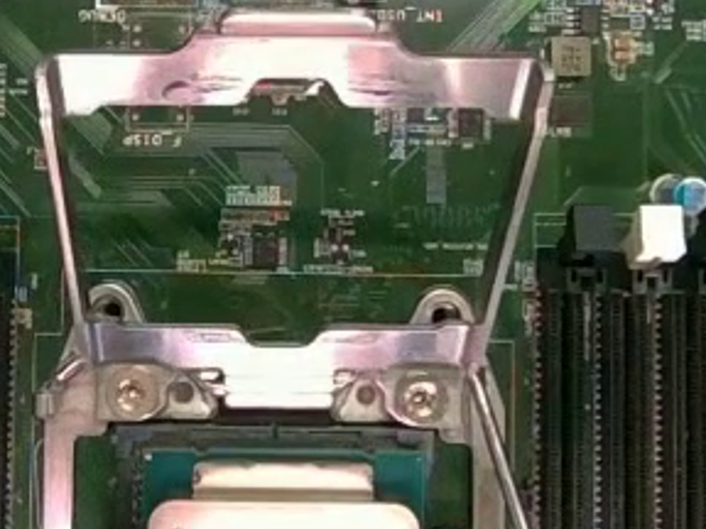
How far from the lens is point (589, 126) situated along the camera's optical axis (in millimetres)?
169

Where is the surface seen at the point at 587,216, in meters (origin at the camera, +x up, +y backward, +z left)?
(0.008, -0.152, -0.035)

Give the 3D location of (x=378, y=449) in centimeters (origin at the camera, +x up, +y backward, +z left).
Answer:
(-2.9, -15.9, -0.4)

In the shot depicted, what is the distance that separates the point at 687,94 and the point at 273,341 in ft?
0.269

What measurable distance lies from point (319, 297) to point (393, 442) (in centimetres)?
2.6

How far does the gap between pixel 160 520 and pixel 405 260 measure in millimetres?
57

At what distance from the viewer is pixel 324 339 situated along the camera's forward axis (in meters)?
0.159

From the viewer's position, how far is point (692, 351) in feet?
0.551

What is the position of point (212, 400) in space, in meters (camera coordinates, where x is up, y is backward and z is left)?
(-0.022, -0.157, 0.023)

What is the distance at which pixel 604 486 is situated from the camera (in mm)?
168

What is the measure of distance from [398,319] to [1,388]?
67 mm

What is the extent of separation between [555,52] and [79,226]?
0.280 feet

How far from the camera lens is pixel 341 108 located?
16.4 centimetres

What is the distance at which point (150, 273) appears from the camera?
16.1 centimetres

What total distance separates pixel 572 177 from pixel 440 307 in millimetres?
31

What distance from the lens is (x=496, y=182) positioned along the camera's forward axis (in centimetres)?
16.8

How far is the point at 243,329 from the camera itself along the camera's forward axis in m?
0.162

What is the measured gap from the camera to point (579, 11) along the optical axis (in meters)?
0.168
